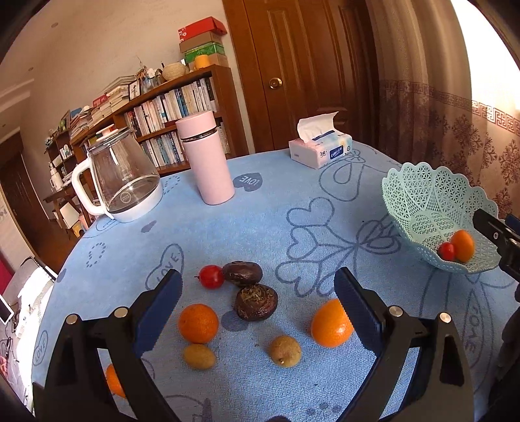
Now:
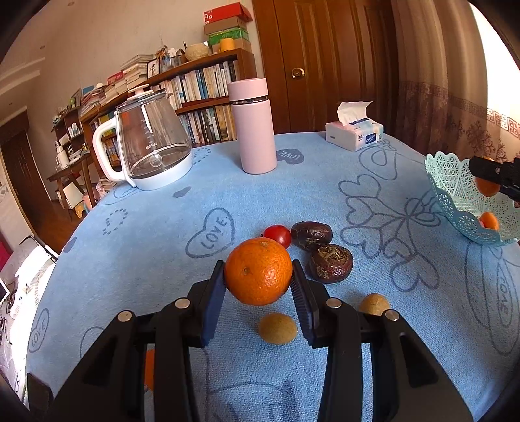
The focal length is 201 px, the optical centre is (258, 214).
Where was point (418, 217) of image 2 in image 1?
[371, 245]
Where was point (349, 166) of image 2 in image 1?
[305, 189]
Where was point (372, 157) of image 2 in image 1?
[335, 174]
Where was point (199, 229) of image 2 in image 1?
[157, 264]
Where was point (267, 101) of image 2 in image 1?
[214, 134]
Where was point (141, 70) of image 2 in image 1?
[123, 92]
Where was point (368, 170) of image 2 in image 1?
[325, 191]
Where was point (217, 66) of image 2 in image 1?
[194, 83]
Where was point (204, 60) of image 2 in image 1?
[181, 79]
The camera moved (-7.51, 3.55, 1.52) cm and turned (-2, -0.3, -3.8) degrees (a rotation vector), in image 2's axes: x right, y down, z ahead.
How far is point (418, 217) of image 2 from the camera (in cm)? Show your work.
Same point in image 1: (371, 245)
Lens distortion: too large to triangulate
Depth ≈ 20.5 cm
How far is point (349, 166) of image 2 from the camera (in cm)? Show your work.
Same point in image 1: (305, 189)
Lens distortion: too large to triangulate
Depth ≈ 32.6 cm
